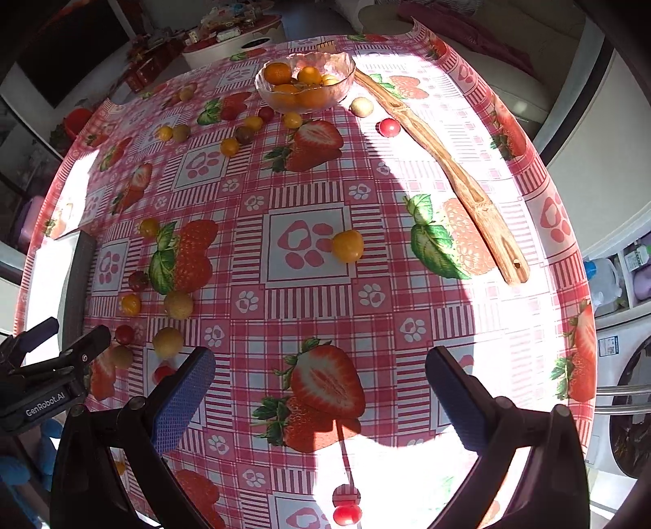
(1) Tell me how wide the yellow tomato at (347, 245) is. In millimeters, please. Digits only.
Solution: 24
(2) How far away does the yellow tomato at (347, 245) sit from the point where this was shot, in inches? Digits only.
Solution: 7.1
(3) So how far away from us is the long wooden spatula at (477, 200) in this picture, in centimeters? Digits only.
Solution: 18.7
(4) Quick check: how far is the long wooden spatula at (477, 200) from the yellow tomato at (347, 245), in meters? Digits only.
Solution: 0.133
